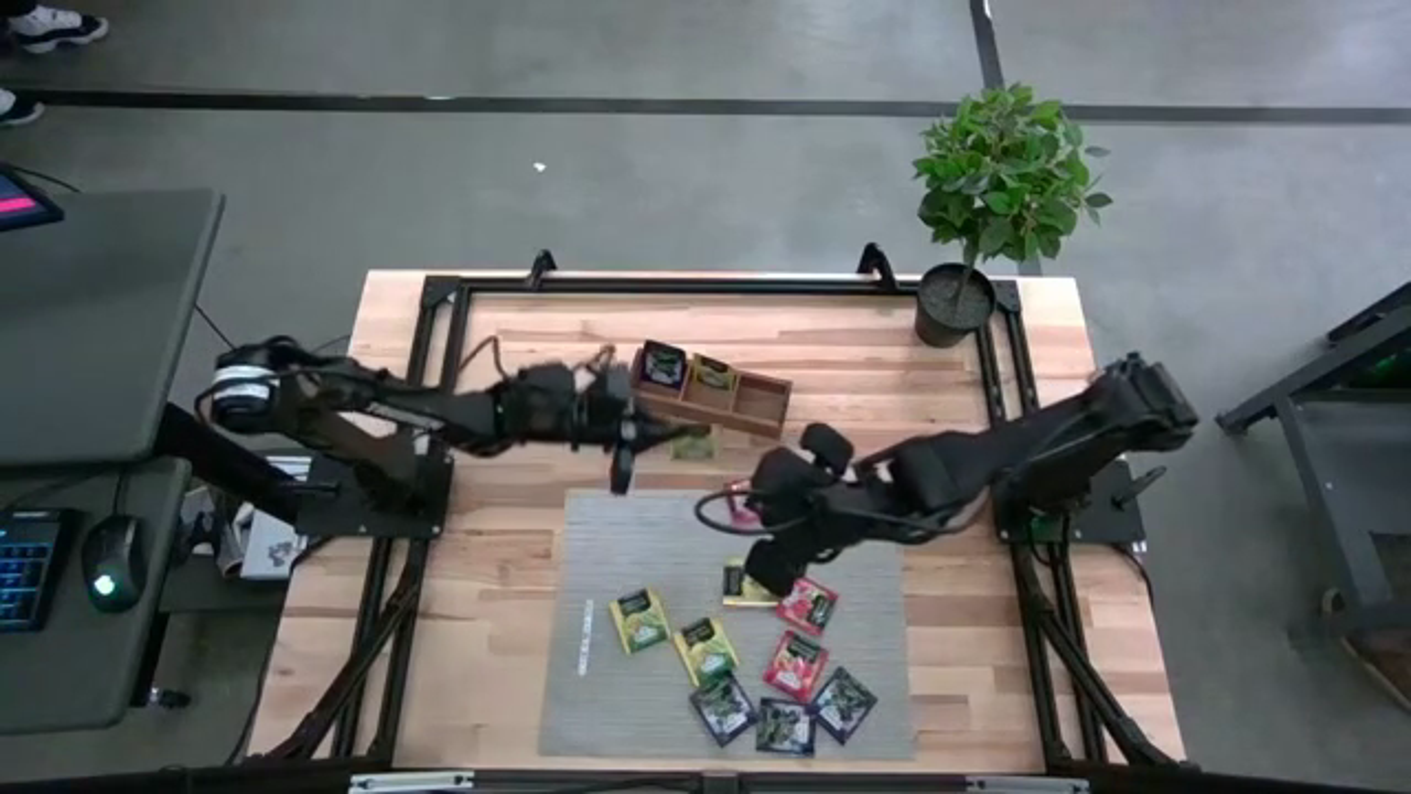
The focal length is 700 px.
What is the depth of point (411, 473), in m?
0.919
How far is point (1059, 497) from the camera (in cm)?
87.7
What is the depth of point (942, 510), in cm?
60.6
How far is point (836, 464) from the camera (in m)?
0.771
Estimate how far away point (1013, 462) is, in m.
0.611
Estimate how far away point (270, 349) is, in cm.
70.5
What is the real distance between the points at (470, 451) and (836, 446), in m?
0.434
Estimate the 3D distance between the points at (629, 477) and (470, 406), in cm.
20.3
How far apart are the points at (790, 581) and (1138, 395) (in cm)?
36.4
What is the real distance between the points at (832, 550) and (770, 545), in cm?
11.3
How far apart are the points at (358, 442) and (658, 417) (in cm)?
36.2
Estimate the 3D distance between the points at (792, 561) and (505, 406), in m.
0.380
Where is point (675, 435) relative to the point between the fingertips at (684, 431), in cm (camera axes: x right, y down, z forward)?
-1.1, 0.5, -0.7
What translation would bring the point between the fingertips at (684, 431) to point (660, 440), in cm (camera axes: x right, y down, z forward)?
-3.1, 1.1, -1.2
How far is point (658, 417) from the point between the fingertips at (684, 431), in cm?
4.0
